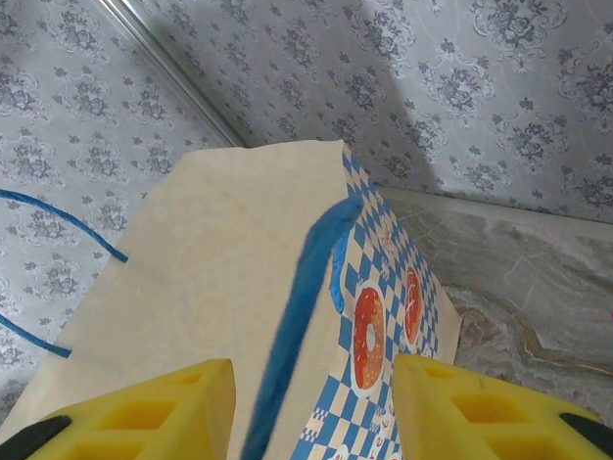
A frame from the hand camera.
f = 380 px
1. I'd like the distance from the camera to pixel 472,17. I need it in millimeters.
Roughly 294 mm
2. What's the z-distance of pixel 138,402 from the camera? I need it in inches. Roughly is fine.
Roughly 3 in
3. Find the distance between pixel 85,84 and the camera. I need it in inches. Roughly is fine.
Roughly 21 in
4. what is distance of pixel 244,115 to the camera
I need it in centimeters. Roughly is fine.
Roughly 64 cm
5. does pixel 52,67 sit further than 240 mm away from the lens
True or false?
True
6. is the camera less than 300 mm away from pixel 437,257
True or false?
False
